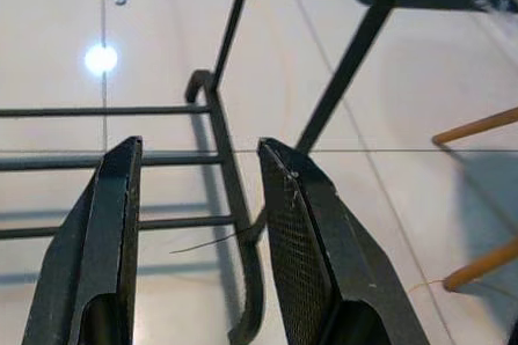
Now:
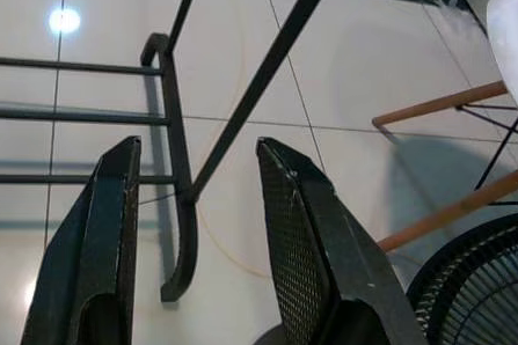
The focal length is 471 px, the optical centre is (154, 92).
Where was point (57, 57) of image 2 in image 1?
[103, 104]
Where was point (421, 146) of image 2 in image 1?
[489, 162]
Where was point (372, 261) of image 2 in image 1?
on the gripper
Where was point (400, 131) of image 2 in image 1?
[464, 148]
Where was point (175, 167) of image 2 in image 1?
[233, 206]
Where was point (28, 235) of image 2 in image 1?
hidden
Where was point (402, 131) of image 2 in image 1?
[467, 148]
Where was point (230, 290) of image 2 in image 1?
hidden
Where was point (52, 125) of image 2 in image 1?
hidden
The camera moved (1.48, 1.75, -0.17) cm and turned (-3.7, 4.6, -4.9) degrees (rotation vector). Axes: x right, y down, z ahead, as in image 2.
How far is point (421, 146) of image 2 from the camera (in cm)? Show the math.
Same point in image 1: (489, 162)
Lens distortion: small
With the camera's turn undone = (489, 162) rotated by (3.7, -4.6, 4.9) degrees = (427, 154)
Disparity in y = 154 - 146 = 8 px, too small to triangulate
Depth ~ 100.1 cm
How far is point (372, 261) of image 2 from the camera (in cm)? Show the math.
Same point in image 1: it moves with the camera, so can't triangulate
Depth ~ 7.5 cm
